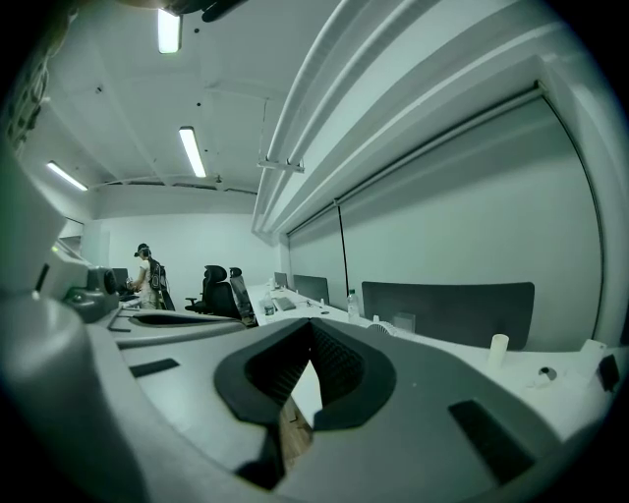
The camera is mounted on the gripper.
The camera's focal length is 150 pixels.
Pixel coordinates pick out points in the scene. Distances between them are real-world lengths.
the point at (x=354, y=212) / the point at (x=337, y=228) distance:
0.29 m.
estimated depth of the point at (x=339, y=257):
1.53 m.
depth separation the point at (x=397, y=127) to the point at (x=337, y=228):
0.92 m.
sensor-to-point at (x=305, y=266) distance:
2.32 m.
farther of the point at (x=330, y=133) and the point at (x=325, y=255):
The point at (x=325, y=255).
